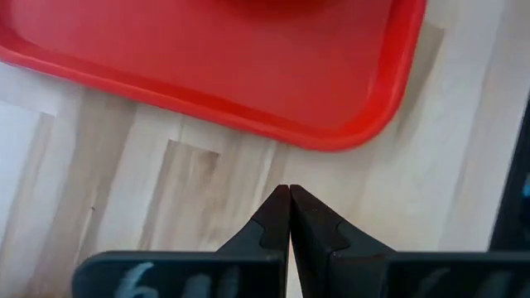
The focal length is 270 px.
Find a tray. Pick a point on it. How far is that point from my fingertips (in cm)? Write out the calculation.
Where the fingertips would meet: at (291, 198), depth ≈ 11.0 cm
Tray: at (287, 71), depth ≈ 22.1 cm
Ahead = object depth - fingertip depth = 22.1 - 11.0 = 11.1 cm
Right of the fingertips ≈ 0.7 cm
Down from the fingertips ≈ -8.5 cm
Total distance = √(ahead² + right² + down²) = √(11.1² + 0.7² + (-8.5)²) = 14.0 cm
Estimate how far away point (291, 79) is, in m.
0.221
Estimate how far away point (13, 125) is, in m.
0.201
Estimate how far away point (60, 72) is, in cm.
18.3
